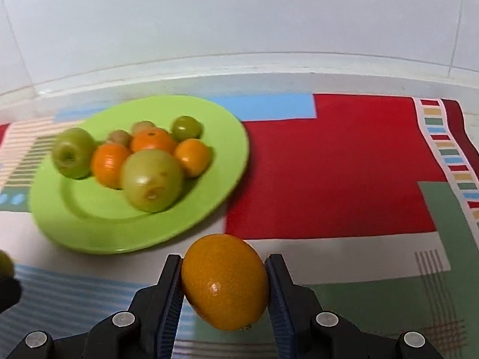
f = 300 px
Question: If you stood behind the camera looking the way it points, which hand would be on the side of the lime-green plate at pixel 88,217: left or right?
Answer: left

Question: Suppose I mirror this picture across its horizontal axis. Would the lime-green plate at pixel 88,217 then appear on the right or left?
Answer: left

